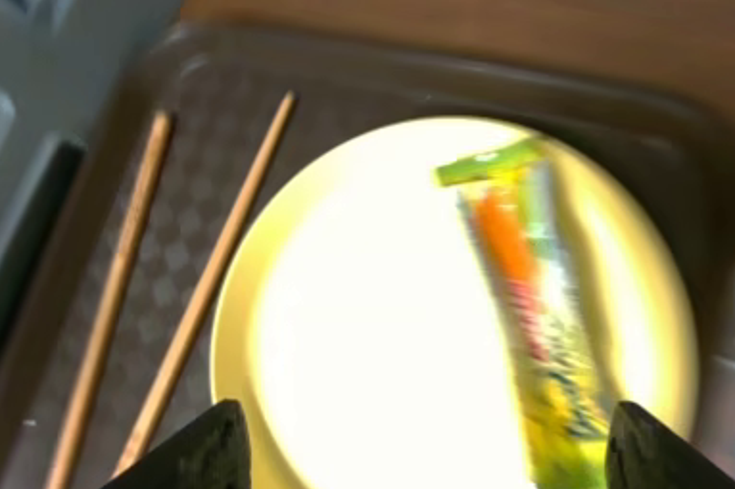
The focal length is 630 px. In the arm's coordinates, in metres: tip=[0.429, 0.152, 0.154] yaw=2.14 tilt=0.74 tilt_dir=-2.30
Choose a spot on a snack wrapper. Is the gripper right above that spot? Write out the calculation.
Snack wrapper: at (499, 179)
Spot straight below the gripper: (518, 426)
Offset right in the picture ≈ -0.004 m
Offset up in the picture ≈ 0.098 m
Picture right, in the arm's axes = (cos(yaw), sin(yaw)) = (cos(2.14), sin(2.14)) = (-0.539, 0.842)
Picture up, in the arm's axes = (-sin(yaw), cos(yaw)) = (-0.842, -0.539)
Move = offset right * picture right + offset up * picture up = -0.004 * (-0.539, 0.842) + 0.098 * (-0.842, -0.539) = (-0.080, -0.056) m
New position = tip + move = (0.429, 0.152) + (-0.080, -0.056) = (0.349, 0.096) m
Length of the move = sqrt((-0.080)^2 + (-0.056)^2) = 0.098 m
Lined up (within 0.02 m)? 0.098 >= 0.02, so no
